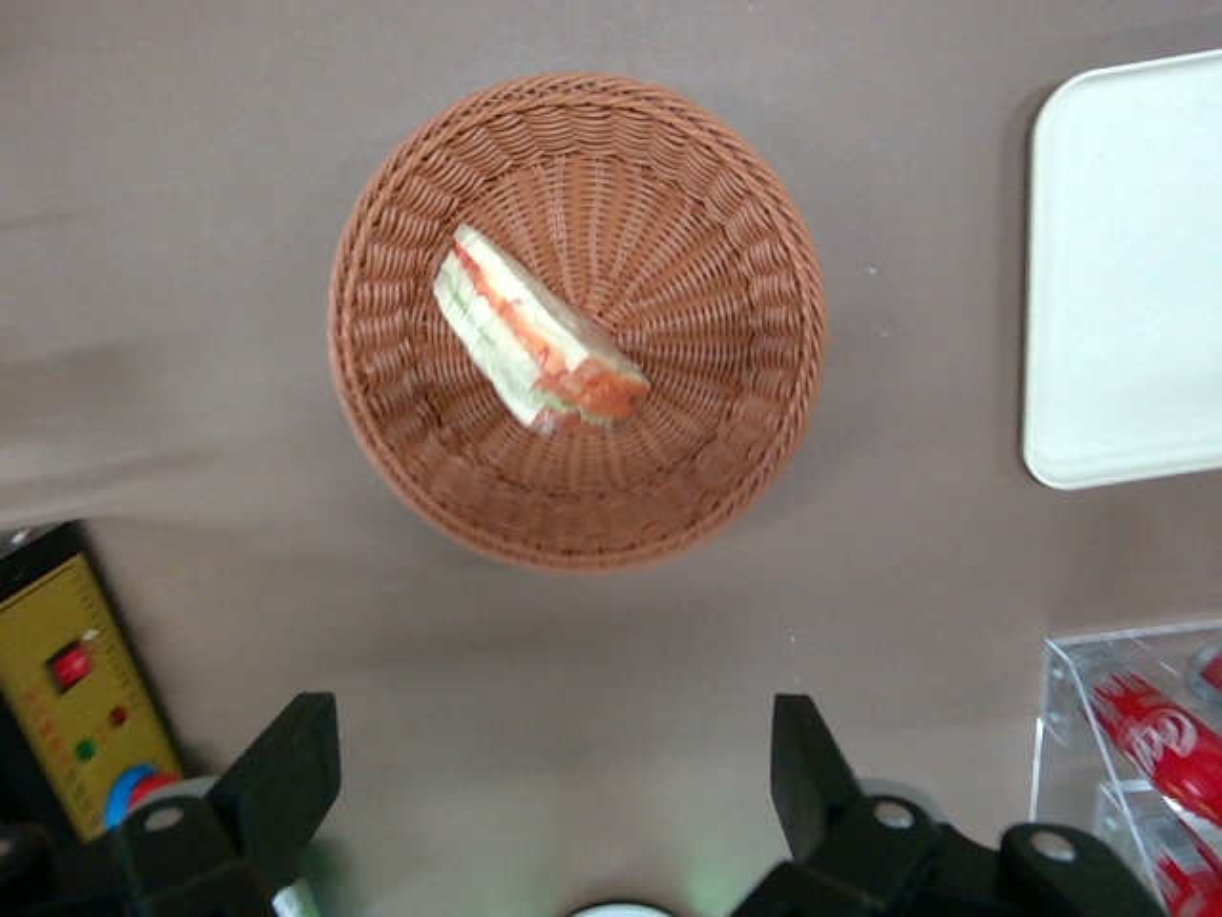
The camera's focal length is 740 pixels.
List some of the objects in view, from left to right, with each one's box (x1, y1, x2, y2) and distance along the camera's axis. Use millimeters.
- yellow black control box: [0, 523, 181, 844], 496 mm
- brown wicker basket: [328, 75, 825, 569], 453 mm
- wrapped sandwich: [433, 224, 649, 434], 377 mm
- white plastic tray: [1023, 52, 1222, 489], 499 mm
- clear acrylic box: [1031, 621, 1222, 890], 604 mm
- red soda bottle: [1086, 669, 1222, 827], 470 mm

